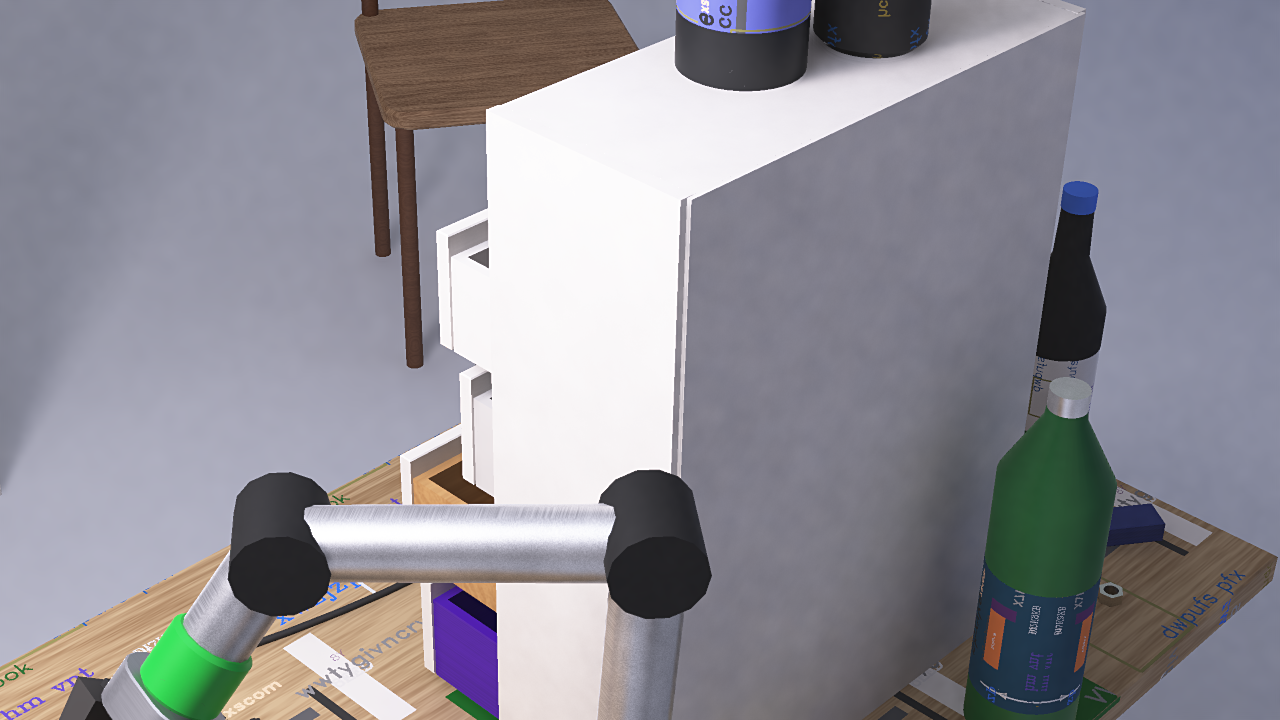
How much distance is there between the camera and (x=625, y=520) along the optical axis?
1106 mm

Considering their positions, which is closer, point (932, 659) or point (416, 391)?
point (932, 659)

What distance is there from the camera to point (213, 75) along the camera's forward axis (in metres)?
4.285

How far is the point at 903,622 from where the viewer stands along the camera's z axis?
160.3 centimetres

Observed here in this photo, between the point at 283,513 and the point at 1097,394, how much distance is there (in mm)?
2359

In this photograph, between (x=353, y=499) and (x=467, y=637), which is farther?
(x=353, y=499)

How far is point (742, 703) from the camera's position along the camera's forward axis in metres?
1.464

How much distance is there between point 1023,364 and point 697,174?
46.6cm

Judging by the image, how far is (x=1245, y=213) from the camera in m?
3.854

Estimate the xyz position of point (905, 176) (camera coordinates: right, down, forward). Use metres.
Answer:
(0.176, -0.121, 1.347)

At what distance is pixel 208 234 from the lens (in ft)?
12.144

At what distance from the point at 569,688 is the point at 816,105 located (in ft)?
1.519

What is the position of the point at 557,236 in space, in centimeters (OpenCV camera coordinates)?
(-5.2, -7.8, 127.8)

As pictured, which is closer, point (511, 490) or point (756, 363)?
point (756, 363)

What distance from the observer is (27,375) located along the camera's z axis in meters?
3.292

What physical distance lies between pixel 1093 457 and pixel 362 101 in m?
2.931

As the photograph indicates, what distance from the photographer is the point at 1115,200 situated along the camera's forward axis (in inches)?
153.07
